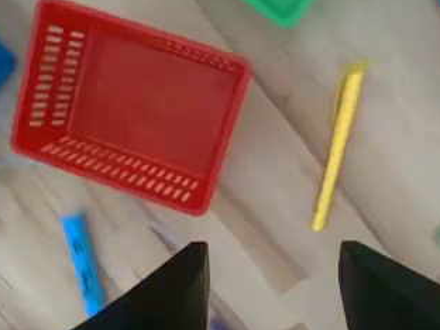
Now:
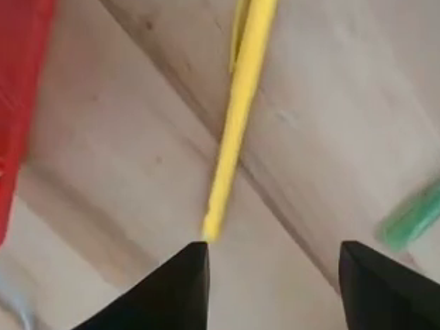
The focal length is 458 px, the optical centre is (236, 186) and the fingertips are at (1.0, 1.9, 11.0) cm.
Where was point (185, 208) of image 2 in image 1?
[302, 210]
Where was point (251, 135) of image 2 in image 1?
[345, 165]
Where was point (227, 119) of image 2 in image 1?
[330, 155]
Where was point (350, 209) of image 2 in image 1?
[413, 215]
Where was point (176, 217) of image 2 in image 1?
[296, 216]
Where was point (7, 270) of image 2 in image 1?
[189, 241]
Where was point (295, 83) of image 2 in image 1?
[373, 133]
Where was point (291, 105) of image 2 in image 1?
[370, 147]
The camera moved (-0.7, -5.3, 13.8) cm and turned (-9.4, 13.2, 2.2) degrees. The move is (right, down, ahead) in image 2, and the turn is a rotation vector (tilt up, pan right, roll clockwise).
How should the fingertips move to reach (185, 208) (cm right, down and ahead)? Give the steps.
Same point in image 1: (302, 210)
Lens distortion: small
Without the rotation = (302, 210) rotated by (9.4, -13.2, -2.2) degrees = (195, 134)
Disparity in y = 134 − 208 = -74 px
Pixels from centre = 134 − 186 = -52 px
Depth = (focal length × move down − pixels from centre × move ahead) / disparity = (458 × (-5.3) − (-52) × 13.8) / (-74) = (-2427.4 − (-717.6)) / (-74) = -1709.8 / (-74) = 23.1 cm
Right of the camera = (x − centre x) × depth / focal length = (185 − 236) × 23.1 / 458 = -2.6 cm
Down from the camera = (y − centre y) × depth / focal length = (208 − 186) × 23.1 / 458 = 1.1 cm
From the fingertips = (right, down, depth) − fingertips = (-2.6, 1.1, 23.1) − (1.0, 1.9, 11.0) = (-3.6, -0.8, 12.1) cm
Would the fingertips close on that exact spot? no
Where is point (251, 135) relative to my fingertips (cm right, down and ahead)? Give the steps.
Same point in image 1: (345, 165)
Lens distortion: small
Without the rotation = (345, 165) rotated by (9.4, -13.2, -2.2) degrees = (236, 88)
Disparity in y = 88 − 135 = -47 px
Pixels from centre = 88 − 186 = -98 px
Depth = (focal length × move down − pixels from centre × move ahead) / disparity = (458 × (-5.3) − (-98) × 13.8) / (-47) = (-2427.4 − (-1352.4)) / (-47) = -1075 / (-47) = 22.9 cm
Right of the camera = (x − centre x) × depth / focal length = (251 − 236) × 22.9 / 458 = 0.8 cm
Down from the camera = (y − centre y) × depth / focal length = (135 − 186) × 22.9 / 458 = -2.5 cm
From the fingertips = (right, down, depth) − fingertips = (0.8, -2.5, 22.9) − (1.0, 1.9, 11.0) = (-0.2, -4.4, 11.9) cm
Would the fingertips close on that exact spot? no
